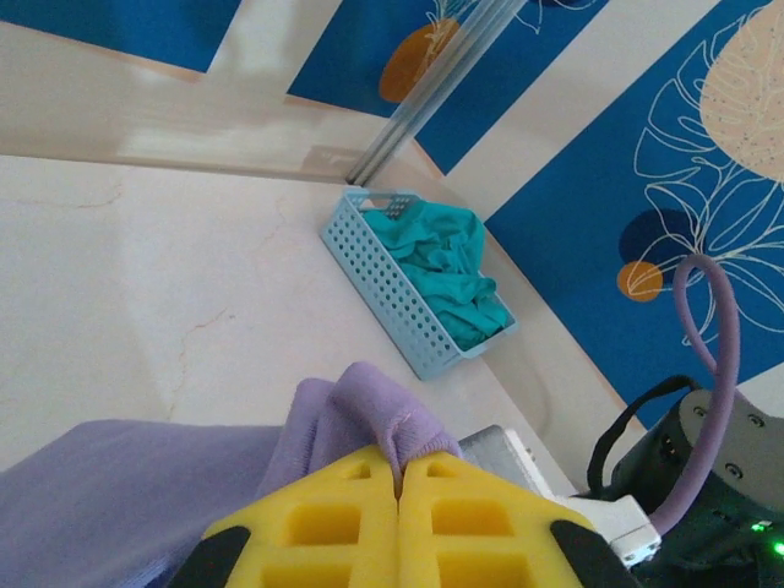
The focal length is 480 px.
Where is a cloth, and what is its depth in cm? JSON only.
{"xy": [434, 241], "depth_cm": 74.2}
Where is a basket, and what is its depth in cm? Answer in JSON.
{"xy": [396, 303], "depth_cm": 65.7}
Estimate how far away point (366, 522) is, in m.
0.07
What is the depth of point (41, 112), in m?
0.47
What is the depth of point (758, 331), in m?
0.63
